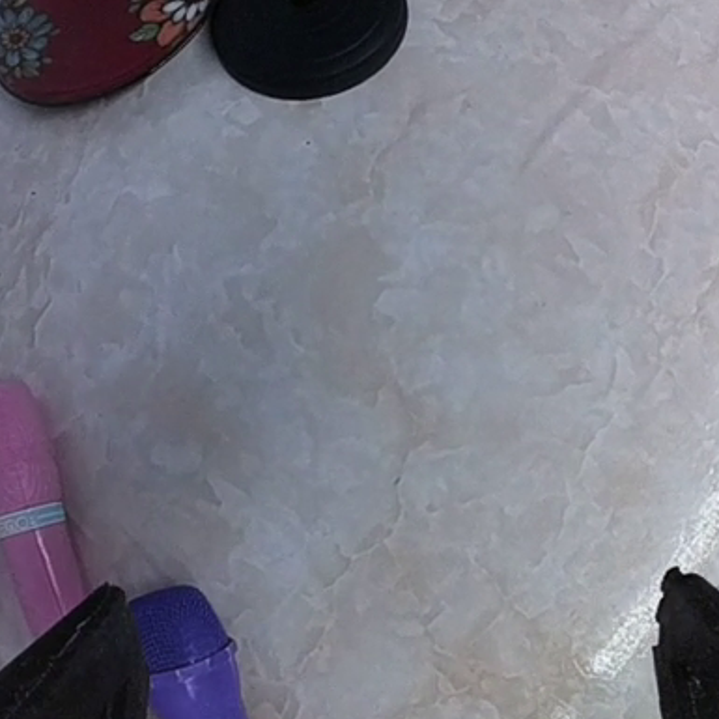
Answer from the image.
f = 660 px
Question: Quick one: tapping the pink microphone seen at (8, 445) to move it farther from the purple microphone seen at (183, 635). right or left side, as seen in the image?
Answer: right

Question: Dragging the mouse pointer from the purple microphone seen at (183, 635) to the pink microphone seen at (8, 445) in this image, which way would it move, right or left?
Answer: left

